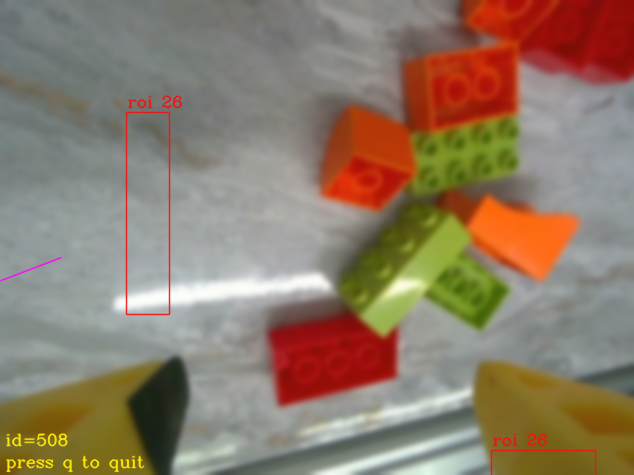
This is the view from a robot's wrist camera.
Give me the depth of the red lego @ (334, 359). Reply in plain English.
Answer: The range from the camera to the red lego @ (334, 359) is 192 millimeters.
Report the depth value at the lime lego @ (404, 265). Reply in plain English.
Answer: From where the picture was taken, the lime lego @ (404, 265) is about 176 millimeters away.
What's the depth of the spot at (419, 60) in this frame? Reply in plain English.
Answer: The z-distance from the camera to the spot at (419, 60) is 165 millimeters.
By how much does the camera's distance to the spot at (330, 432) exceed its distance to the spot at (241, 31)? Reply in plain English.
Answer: Seen from the camera, the spot at (330, 432) lies further off than the spot at (241, 31) by about 74 millimeters.
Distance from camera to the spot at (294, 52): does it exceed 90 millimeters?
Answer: Yep.
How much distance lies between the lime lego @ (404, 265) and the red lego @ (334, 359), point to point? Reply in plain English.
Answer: The straight-line distance between the lime lego @ (404, 265) and the red lego @ (334, 359) is 59 millimeters.
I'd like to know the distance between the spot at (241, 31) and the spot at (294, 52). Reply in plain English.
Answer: The Euclidean distance from the spot at (241, 31) to the spot at (294, 52) measures 23 millimeters.
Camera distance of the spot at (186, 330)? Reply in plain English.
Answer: In camera coordinates, the spot at (186, 330) has a depth of 184 millimeters.
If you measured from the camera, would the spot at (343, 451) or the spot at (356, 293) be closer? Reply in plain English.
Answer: Of the spot at (343, 451) and the spot at (356, 293), the one in front from the camera's view is the spot at (356, 293).
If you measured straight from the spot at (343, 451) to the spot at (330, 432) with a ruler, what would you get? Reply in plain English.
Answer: The real-world distance between the spot at (343, 451) and the spot at (330, 432) is approximately 18 millimeters.
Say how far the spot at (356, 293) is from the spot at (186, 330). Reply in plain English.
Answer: The Euclidean distance from the spot at (356, 293) to the spot at (186, 330) measures 82 millimeters.
